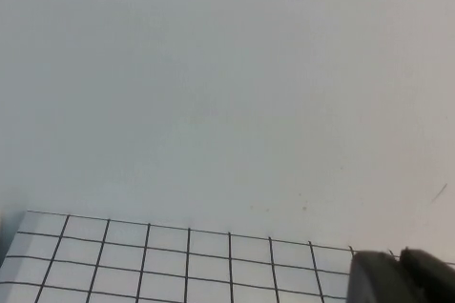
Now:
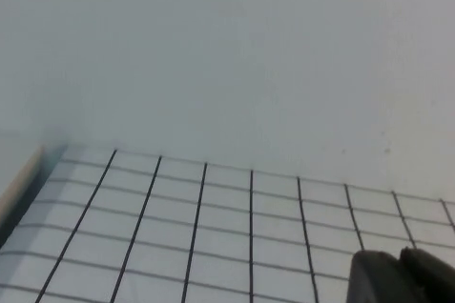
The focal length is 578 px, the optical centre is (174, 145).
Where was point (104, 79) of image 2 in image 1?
[54, 159]
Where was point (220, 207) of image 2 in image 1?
[161, 273]
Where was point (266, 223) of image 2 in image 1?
[200, 287]
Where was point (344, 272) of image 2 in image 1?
out of view
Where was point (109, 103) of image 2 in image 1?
[59, 178]
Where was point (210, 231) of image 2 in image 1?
[151, 301]
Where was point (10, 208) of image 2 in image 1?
out of view
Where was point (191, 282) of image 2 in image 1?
out of view
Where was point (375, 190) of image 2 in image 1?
[296, 240]
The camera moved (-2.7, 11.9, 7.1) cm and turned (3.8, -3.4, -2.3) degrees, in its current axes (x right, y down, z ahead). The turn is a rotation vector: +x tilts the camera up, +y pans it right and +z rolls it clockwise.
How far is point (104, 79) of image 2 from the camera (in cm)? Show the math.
In image 1: (54, 159)
Lens distortion: small
Without the rotation = (54, 159) rotated by (-3.8, 3.4, 2.3) degrees = (88, 193)
Shift in y = 193 − 79 = 114 px
Pixels from centre = 193 − 145 = 48 px
Depth = (focal length × move down − pixels from centre × move ahead) / shift = (578 × 11.9 − 48 × 7.1) / 114 = (6878.2 − 340.8) / 114 = 6537.4 / 114 = 57.3 cm
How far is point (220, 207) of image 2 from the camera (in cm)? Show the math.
In image 1: (161, 273)
Lens distortion: small
Without the rotation = (161, 273) rotated by (-3.8, 3.4, 2.3) degrees = (189, 314)
Shift in y = 314 − 207 = 107 px
Pixels from centre = 314 − 145 = 169 px
Depth = (focal length × move down − pixels from centre × move ahead) / shift = (578 × 11.9 − 169 × 7.1) / 107 = (6878.2 − 1199.9) / 107 = 5678.3 / 107 = 53.1 cm
